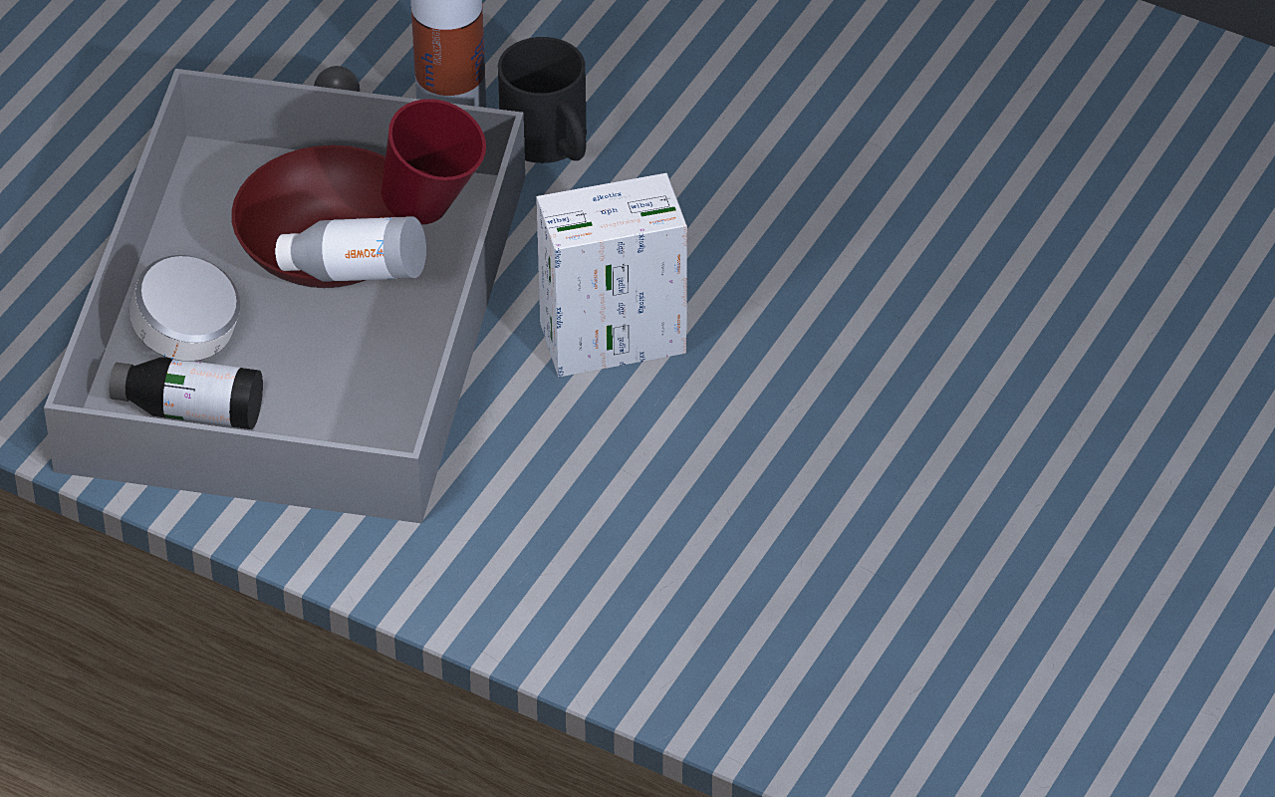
* **the mug at (546, 97)_width (meters):** 0.07
* **est. distance the cup at (429, 158) to the bottle at (356, 249) (meters):** 0.14
* **the bottle at (356, 249) maximum length (meters):** 0.12
* **true width of the bottle at (356, 249) (meters):** 0.05
* **physical length of the mug at (546, 97) (meters):** 0.11
* **depth at the bottle at (356, 249) (meters):** 3.51
